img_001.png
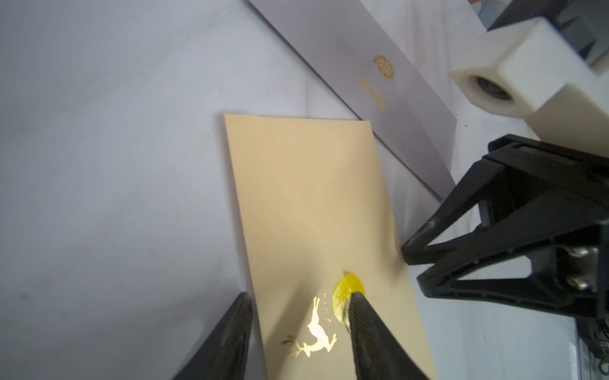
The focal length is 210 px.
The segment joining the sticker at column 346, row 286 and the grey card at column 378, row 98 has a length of 14.4 centimeters.
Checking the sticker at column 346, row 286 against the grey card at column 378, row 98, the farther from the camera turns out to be the grey card.
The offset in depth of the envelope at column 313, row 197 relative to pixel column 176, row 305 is 3.9 centimeters.
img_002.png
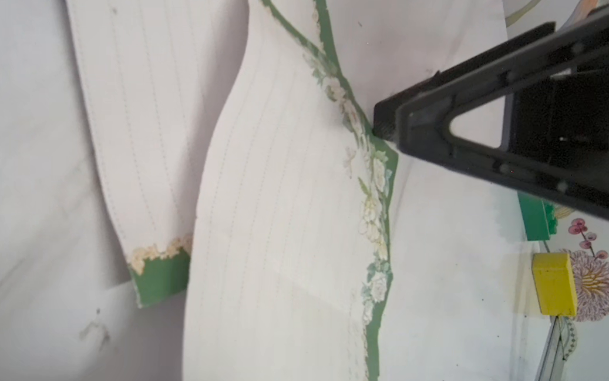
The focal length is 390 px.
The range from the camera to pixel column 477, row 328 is 31.0 centimeters.
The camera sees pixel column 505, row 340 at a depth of 37.1 centimeters.
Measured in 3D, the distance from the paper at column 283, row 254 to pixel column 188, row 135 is 4.7 centimeters.
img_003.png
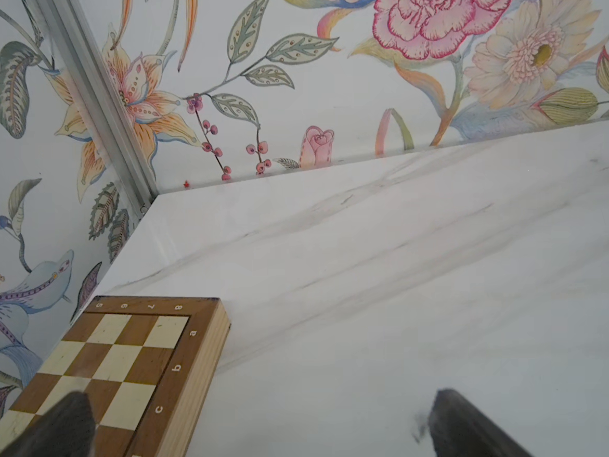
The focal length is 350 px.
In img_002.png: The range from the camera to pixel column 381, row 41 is 22.5 centimeters.
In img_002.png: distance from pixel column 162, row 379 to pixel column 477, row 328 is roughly 27.2 centimeters
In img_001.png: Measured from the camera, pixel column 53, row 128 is 8.1 centimeters away.
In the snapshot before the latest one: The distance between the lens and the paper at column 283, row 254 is 12.7 centimeters.
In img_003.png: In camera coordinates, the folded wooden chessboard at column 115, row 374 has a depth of 23.1 centimeters.
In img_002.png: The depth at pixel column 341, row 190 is 16.5 centimeters.
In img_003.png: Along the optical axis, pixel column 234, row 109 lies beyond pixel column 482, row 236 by 15.9 centimeters.
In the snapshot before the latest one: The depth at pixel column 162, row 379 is 8.9 centimeters.
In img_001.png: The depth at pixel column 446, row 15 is 30.7 centimeters.
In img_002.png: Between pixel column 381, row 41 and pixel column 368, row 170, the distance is 7.3 centimeters.
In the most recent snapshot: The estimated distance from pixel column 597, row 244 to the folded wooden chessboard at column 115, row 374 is 36.2 centimeters.
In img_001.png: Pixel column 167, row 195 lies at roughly 9.4 centimeters from the camera.
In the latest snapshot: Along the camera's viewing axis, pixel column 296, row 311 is 28.4 centimeters out.
